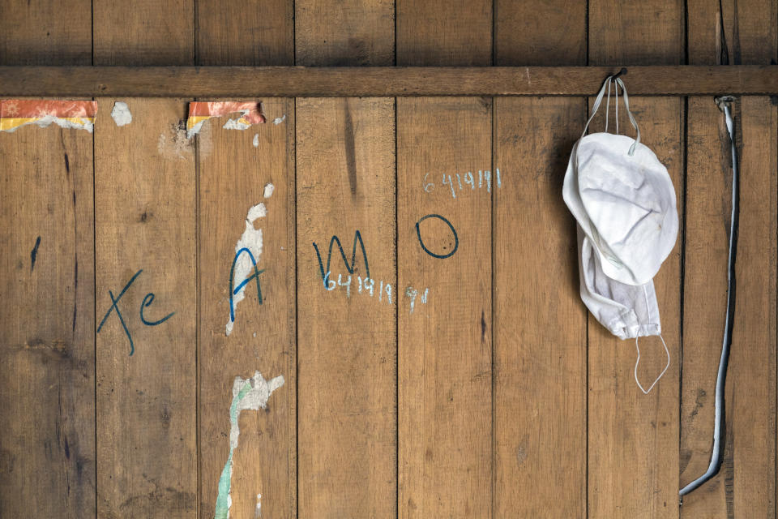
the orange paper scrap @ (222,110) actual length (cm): 8.7
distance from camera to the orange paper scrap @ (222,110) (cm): 72.4
